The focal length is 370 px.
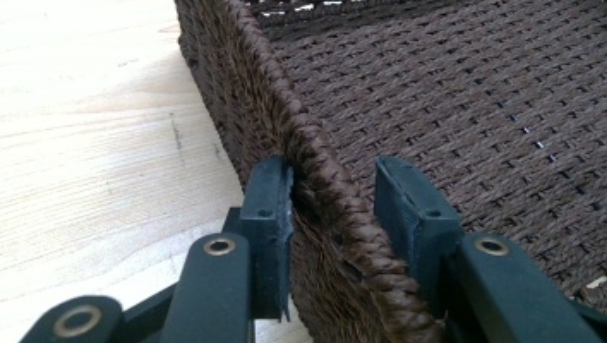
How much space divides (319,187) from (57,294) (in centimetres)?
16.0

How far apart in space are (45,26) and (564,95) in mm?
377

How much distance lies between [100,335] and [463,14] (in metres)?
0.326

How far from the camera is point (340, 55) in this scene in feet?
0.853

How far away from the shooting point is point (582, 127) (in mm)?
250

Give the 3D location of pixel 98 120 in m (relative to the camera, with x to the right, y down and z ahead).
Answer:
(-0.128, -0.032, 0.228)

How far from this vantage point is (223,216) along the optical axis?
0.668 ft

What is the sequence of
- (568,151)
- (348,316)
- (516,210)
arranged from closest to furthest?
(348,316)
(516,210)
(568,151)

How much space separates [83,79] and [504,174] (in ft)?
0.904

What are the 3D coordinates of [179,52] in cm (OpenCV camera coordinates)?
(-9.0, -8.6, 26.4)

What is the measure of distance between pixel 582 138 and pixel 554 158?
0.101 ft

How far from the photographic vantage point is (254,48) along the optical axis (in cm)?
10.8

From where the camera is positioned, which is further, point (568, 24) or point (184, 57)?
point (568, 24)

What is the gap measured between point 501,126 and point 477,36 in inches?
3.35

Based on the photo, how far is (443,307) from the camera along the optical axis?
79 millimetres

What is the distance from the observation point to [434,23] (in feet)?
0.946

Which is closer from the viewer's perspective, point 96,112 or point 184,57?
point 96,112

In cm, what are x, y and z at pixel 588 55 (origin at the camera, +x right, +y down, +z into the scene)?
(21.8, -8.9, 28.7)

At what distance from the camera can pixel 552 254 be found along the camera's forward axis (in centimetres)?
19.8

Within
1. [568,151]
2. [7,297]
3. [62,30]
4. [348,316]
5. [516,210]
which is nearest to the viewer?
[348,316]

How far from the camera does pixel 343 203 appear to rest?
8.3 cm

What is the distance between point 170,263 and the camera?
188 millimetres

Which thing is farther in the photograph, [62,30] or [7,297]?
[62,30]
